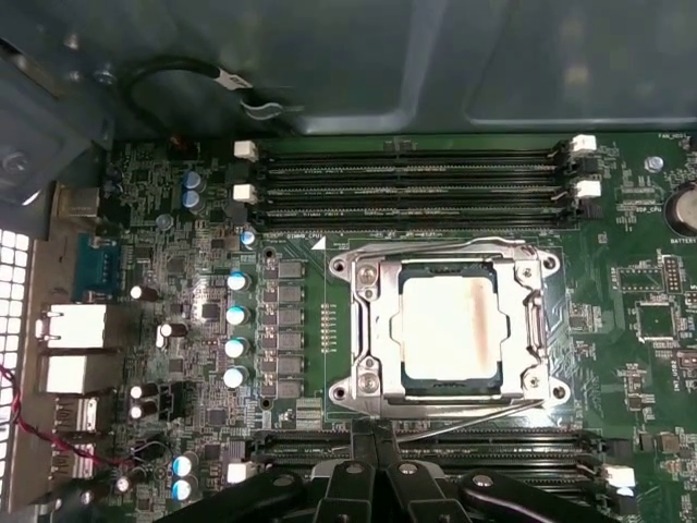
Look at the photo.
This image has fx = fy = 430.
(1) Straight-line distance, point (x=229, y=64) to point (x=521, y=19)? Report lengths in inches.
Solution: approximately 4.0 inches
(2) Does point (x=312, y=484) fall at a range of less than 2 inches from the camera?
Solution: no
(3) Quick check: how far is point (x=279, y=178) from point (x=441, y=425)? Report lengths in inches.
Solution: approximately 5.1 inches
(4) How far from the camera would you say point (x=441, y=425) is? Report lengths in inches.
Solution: approximately 7.2 inches
